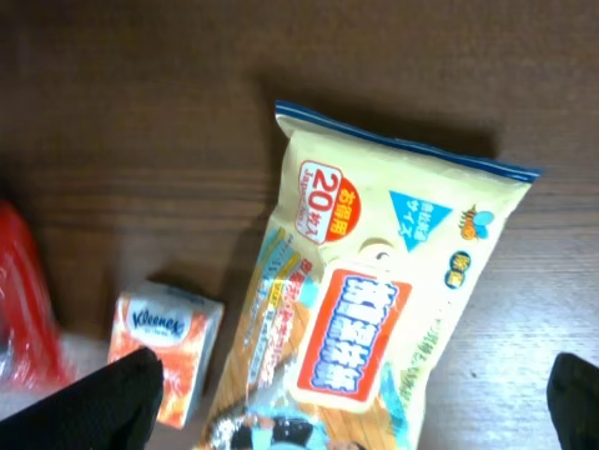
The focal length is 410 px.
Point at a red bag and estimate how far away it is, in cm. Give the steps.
Position in the image: (9, 344)
Endpoints: (16, 213), (16, 385)
Span in the image = 385 - 213 = 172 px
Physical span ≈ 9.7 cm
Depth = focal length · physical span / span in the image = 410 · 9.7 / 172 = 23.1 cm
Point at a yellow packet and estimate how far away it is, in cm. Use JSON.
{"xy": [388, 219], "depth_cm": 19.6}
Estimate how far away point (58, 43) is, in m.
0.212
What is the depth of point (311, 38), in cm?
21.7
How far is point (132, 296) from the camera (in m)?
0.233
